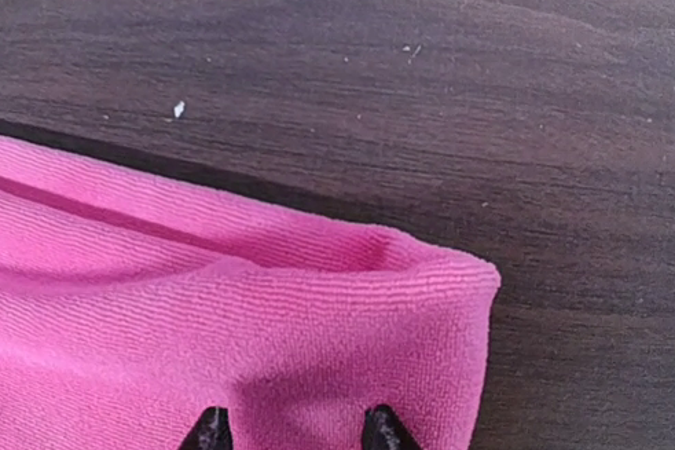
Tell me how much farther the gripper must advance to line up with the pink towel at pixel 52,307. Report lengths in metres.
0.022
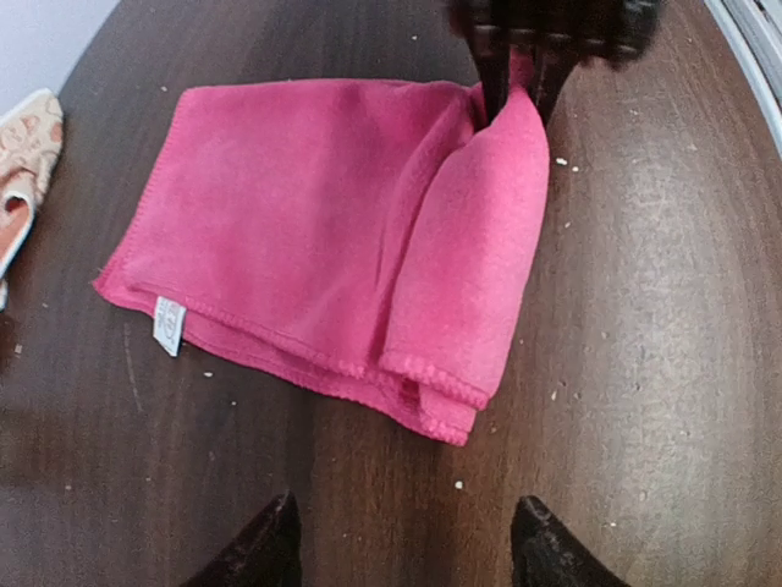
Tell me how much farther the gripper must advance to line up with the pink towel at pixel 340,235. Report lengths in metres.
0.108
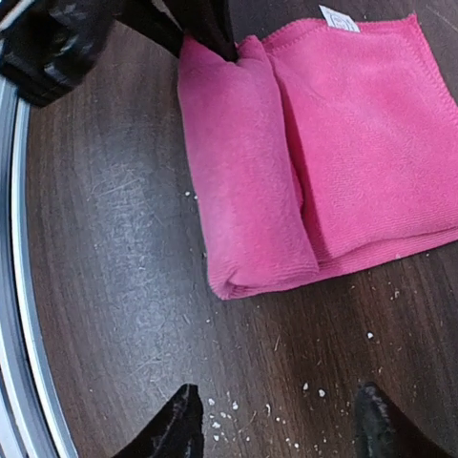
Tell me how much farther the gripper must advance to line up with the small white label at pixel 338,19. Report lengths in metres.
0.167
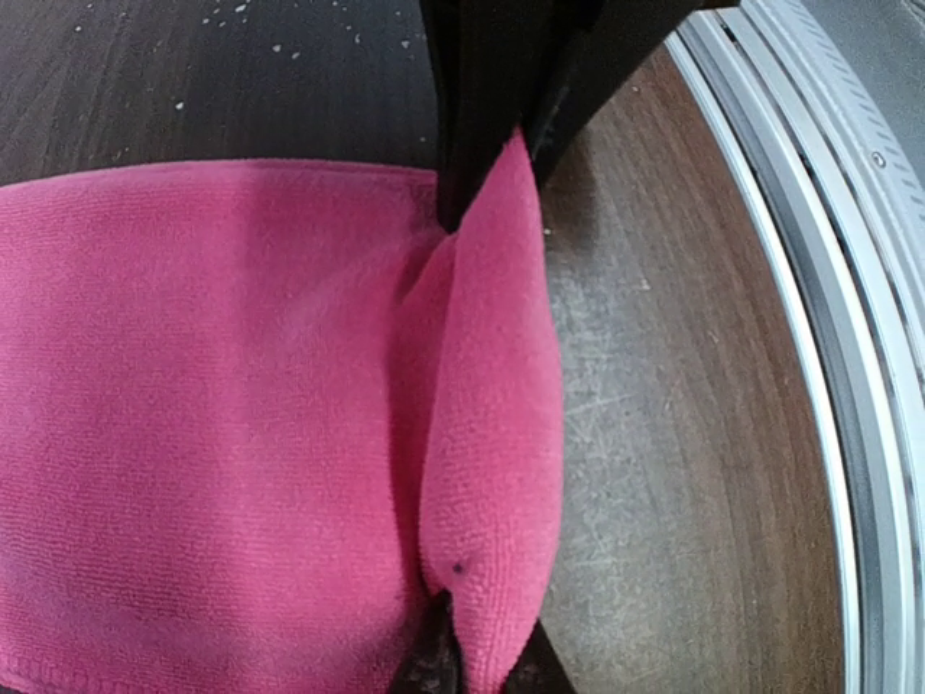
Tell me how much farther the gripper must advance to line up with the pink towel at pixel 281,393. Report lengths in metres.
0.028
